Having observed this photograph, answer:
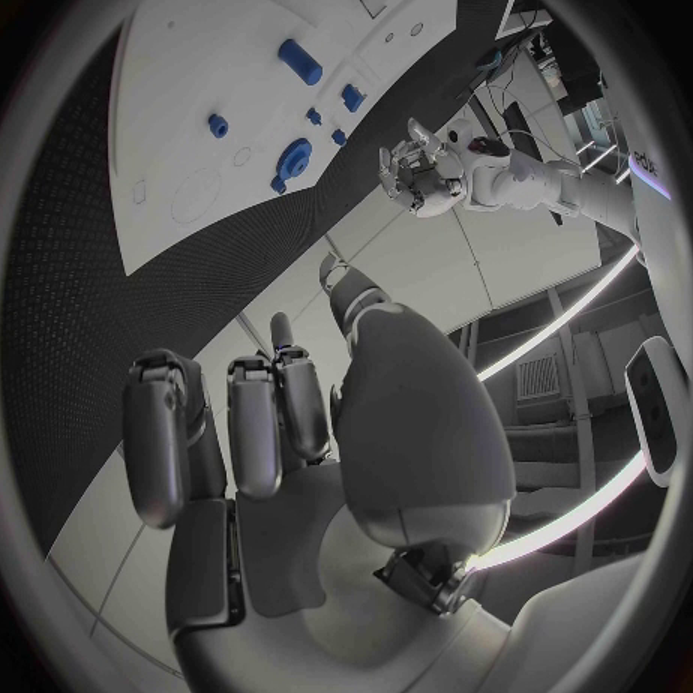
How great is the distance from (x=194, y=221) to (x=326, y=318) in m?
1.35

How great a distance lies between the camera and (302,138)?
22.8cm

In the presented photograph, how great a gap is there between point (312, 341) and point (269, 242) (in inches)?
44.56

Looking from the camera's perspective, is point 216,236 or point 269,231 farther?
point 269,231

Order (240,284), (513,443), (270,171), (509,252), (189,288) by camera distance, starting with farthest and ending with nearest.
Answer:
(513,443) > (509,252) > (240,284) > (189,288) > (270,171)

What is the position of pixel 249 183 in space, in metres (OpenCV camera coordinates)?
(-0.131, -0.180, 0.225)

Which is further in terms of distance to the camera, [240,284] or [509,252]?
[509,252]

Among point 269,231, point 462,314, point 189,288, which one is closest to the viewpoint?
point 189,288

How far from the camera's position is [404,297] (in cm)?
165.1

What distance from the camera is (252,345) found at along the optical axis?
127.7cm

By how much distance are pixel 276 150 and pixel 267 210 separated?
14.7 cm

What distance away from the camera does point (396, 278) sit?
1.61m

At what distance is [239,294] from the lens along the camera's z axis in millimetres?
627

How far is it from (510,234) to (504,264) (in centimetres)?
19.1

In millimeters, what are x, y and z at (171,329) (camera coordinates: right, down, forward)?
(-370, -30, 332)

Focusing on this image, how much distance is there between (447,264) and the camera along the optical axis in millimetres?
1421

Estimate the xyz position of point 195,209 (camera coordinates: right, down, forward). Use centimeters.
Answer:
(-17.2, -12.7, 17.3)

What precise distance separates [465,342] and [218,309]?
306.7cm

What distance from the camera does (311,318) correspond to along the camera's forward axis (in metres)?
1.57

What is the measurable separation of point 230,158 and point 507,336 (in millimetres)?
3743

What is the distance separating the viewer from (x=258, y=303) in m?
1.31

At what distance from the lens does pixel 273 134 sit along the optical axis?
181 mm

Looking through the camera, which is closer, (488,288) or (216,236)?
(216,236)
